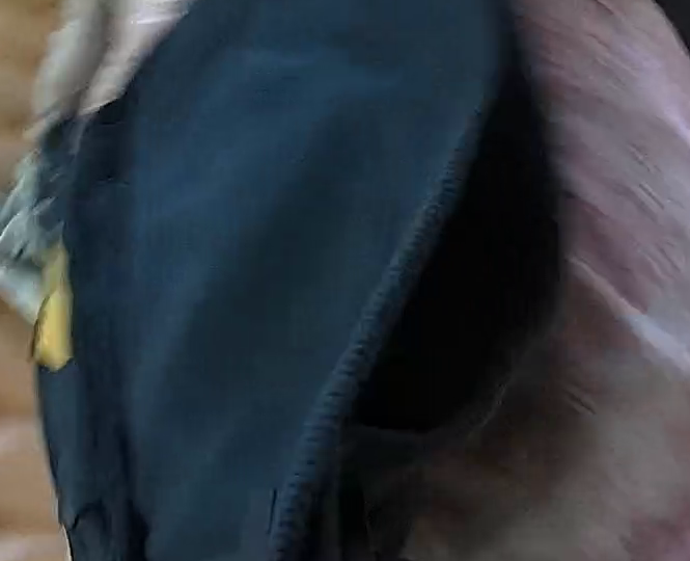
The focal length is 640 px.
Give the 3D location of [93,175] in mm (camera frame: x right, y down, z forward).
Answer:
(-157, -70, 381)

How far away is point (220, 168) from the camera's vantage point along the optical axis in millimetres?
266

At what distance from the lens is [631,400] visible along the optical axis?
177mm

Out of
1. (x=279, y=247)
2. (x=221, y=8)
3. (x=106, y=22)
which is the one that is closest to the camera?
(x=279, y=247)

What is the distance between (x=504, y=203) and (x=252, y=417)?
11.7cm

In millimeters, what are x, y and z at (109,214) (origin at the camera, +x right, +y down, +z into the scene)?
(-141, -42, 367)

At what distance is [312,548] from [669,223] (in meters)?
0.17

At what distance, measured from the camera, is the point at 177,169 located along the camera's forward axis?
0.30m

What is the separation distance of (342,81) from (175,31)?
6.41 inches

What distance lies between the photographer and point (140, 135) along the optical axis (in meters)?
0.36

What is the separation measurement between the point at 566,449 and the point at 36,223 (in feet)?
2.21

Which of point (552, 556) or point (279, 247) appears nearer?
point (552, 556)

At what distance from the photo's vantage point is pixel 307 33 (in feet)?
0.81

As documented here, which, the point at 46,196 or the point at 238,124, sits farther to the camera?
the point at 46,196

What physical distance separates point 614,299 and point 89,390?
0.27 m

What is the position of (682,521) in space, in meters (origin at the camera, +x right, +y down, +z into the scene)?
(0.109, 0.072, 0.173)

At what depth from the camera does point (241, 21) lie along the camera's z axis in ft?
0.94

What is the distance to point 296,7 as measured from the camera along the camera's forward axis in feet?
0.85

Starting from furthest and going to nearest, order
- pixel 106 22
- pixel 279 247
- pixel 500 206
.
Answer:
pixel 106 22 > pixel 279 247 > pixel 500 206

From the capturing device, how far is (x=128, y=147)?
1.208 feet

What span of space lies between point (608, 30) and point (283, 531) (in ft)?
0.80

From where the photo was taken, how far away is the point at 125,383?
0.31 meters

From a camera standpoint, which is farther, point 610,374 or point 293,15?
point 293,15
